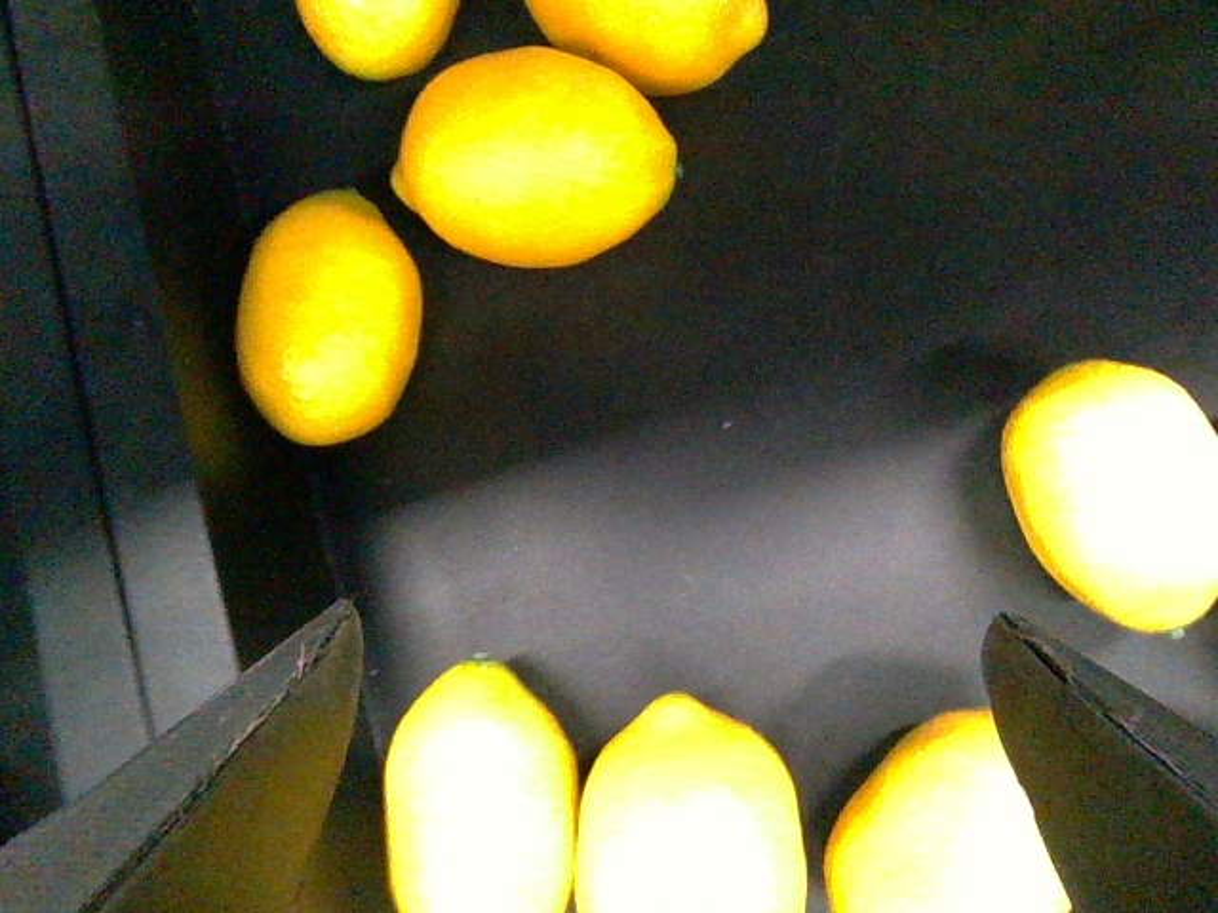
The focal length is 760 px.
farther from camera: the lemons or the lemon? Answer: lemons
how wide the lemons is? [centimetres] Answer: 8.5
